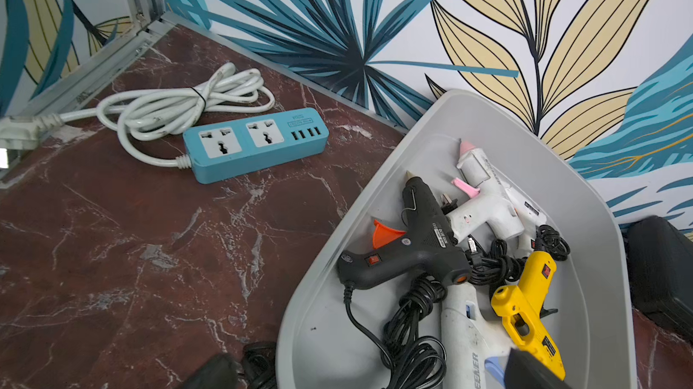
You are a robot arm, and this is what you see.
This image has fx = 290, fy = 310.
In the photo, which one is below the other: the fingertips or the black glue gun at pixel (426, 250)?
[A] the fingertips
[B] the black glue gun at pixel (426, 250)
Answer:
[A]
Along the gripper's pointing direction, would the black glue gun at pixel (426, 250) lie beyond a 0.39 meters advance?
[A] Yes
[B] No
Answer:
[B]
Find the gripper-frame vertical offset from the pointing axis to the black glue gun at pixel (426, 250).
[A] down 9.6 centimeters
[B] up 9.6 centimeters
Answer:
[A]
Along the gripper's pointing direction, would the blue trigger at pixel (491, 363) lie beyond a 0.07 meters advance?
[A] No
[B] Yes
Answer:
[B]
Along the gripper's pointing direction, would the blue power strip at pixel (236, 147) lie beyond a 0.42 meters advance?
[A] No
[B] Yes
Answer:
[A]
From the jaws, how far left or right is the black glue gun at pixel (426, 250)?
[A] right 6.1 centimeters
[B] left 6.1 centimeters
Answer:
[A]
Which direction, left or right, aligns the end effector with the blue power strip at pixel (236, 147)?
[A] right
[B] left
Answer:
[B]
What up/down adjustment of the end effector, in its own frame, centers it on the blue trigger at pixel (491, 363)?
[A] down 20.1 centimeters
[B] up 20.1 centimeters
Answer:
[A]
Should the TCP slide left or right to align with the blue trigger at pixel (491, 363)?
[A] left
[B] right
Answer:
[B]
